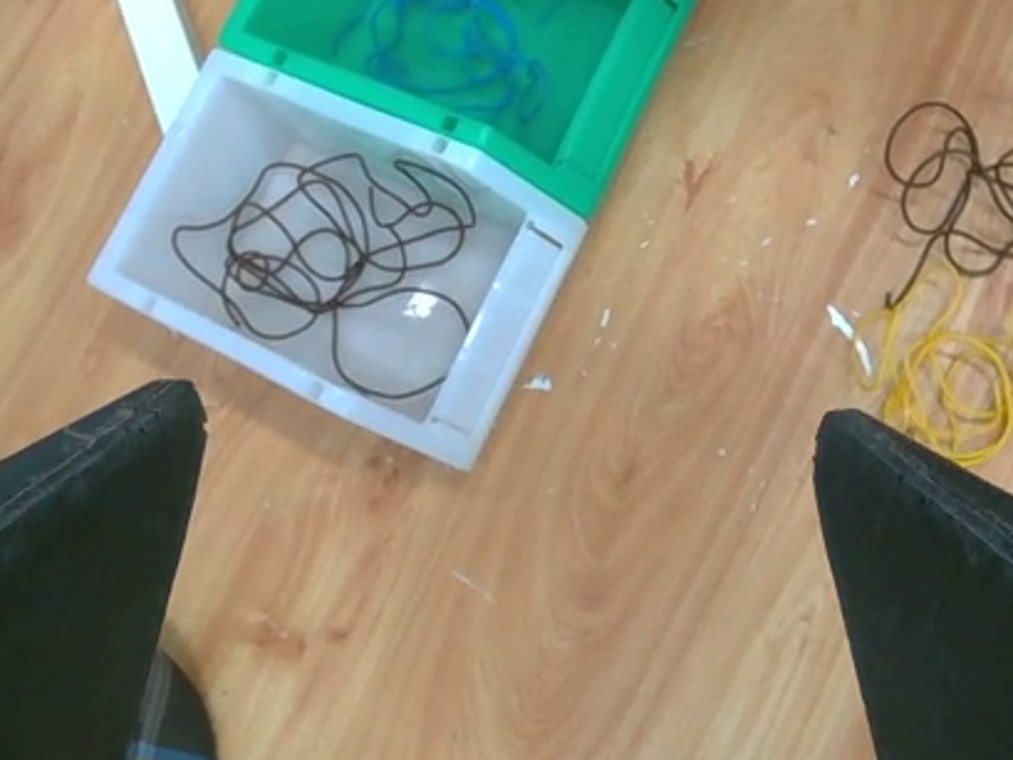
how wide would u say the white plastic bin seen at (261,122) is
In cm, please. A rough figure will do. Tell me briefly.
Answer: It's about 12 cm across.
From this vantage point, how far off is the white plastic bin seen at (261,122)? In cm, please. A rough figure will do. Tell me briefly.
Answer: 51 cm, roughly.
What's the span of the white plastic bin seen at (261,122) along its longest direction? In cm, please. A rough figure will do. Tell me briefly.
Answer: close to 18 cm
